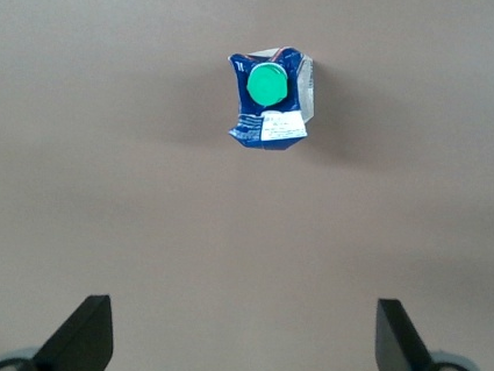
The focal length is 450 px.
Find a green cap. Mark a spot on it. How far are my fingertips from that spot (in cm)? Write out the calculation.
Where the fingertips would meet: pixel (248, 309), depth ≈ 16.4 cm
Green cap: pixel (269, 79), depth ≈ 35.1 cm
Forward = object depth - fingertip depth = 35.1 - 16.4 = 18.7 cm
Right of the fingertips ≈ 0.4 cm
Down from the fingertips ≈ -11.1 cm
Total distance = sqrt(forward^2 + right^2 + down^2) = sqrt(18.7^2 + 0.4^2 + (-11.1)^2) = 21.7 cm
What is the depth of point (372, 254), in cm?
56.8
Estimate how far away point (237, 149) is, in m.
0.564
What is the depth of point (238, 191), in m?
0.573
